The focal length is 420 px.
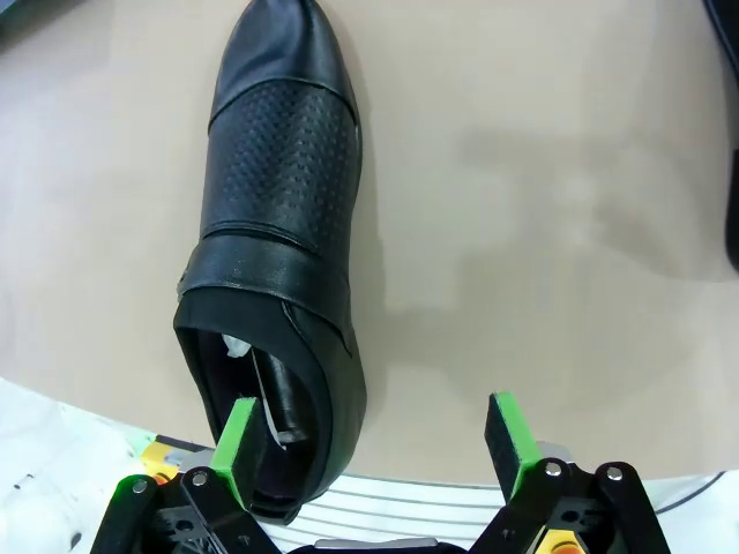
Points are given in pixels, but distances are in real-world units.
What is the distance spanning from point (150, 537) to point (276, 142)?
6.18 inches

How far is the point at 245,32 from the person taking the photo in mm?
185

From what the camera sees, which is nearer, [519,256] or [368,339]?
[519,256]

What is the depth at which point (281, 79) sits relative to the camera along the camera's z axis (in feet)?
0.586

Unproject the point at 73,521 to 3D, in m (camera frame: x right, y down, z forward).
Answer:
(-0.391, 0.310, 0.391)

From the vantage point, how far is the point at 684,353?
0.205 meters

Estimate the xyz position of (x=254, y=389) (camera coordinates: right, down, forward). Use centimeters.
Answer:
(-5.6, 5.1, 19.7)

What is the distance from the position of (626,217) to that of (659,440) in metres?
0.155

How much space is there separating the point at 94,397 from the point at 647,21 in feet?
1.697

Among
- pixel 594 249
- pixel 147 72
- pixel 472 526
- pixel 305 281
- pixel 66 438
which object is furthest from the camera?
pixel 66 438

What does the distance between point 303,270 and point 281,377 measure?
0.056 metres

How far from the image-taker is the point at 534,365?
0.230m

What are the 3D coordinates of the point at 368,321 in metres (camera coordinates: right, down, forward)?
(0.000, 0.020, 0.246)

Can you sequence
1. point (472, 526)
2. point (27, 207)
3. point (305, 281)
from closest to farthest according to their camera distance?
point (305, 281), point (27, 207), point (472, 526)

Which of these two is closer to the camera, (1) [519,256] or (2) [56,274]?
(1) [519,256]

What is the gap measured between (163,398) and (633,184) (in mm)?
360

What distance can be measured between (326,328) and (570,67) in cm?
18.1

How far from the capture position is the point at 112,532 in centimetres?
7.0

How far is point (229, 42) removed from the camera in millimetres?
192

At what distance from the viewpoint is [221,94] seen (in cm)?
19.3

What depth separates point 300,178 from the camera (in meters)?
0.173

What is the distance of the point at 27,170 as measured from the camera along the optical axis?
285mm

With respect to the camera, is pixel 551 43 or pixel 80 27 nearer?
pixel 551 43
